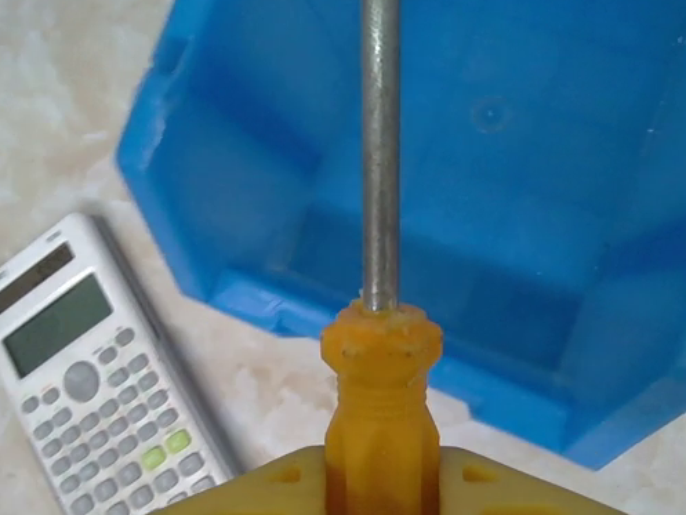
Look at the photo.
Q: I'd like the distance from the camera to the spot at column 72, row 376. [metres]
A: about 0.26 metres
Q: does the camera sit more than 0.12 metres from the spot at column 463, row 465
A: no
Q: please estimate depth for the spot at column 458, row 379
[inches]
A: about 7 inches
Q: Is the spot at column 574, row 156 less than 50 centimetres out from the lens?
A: yes
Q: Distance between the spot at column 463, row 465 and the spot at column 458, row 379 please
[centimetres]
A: about 9 centimetres
